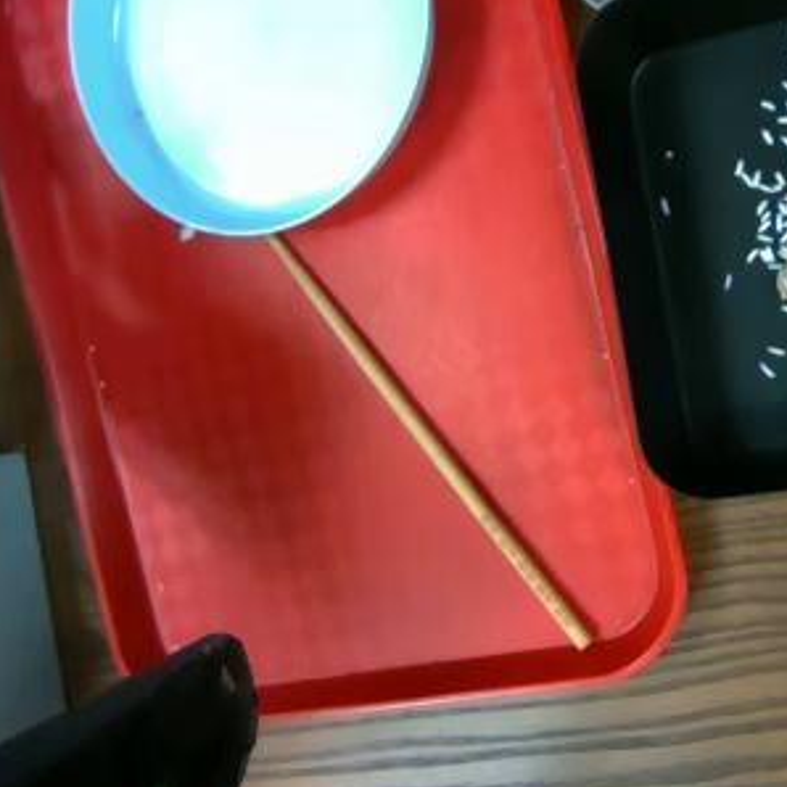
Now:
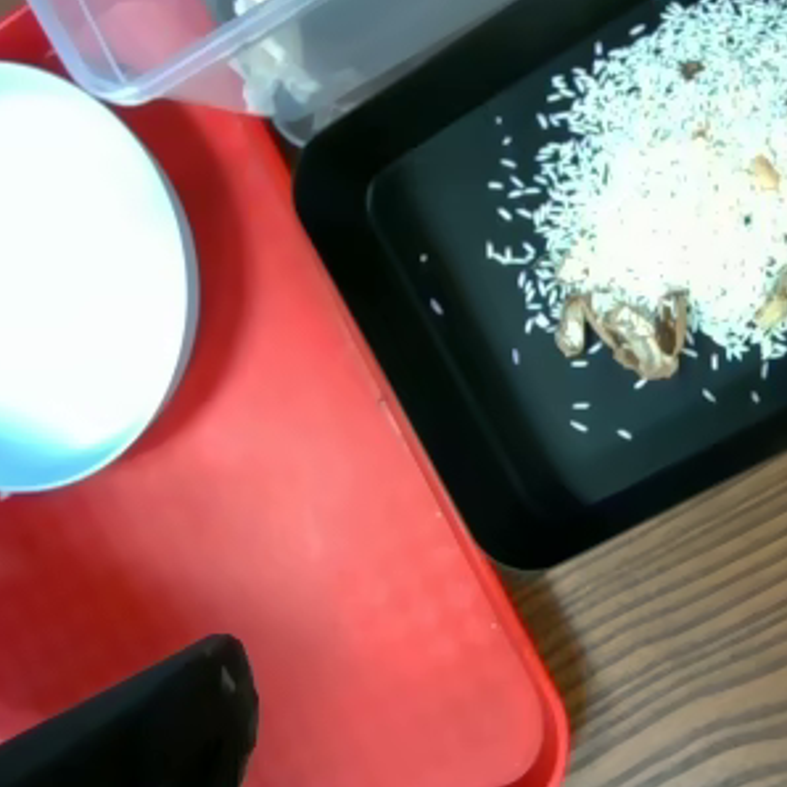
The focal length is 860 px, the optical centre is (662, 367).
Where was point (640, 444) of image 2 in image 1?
out of view
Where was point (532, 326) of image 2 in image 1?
[755, 257]
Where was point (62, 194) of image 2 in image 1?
out of view
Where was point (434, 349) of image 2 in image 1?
[650, 246]
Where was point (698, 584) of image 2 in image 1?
out of view
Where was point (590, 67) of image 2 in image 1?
out of view
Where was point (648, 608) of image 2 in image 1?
[769, 568]
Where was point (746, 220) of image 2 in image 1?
out of view
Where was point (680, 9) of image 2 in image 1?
out of view
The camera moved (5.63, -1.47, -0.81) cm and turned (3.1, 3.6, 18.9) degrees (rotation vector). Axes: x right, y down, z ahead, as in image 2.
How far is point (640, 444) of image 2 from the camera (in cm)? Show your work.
In image 1: out of view, so can't triangulate
Depth by eye ≈ 35.1 cm
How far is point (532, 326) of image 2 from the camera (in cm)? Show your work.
In image 1: (755, 257)
Lens distortion: small
Corrected for the turn = (755, 257) rotated by (-3.1, -3.6, -18.9) degrees = (669, 288)
Shift in x = 669 − 532 = 137 px
Pixels from centre = 669 − 662 = 7 px
Depth = (focal length × move right − pixels from centre × move ahead) / shift = (860 × 5.63 − 7 × (-0.81)) / 137 = (4841.8 − (-5.67)) / 137 = 4847.47 / 137 = 35.4 cm
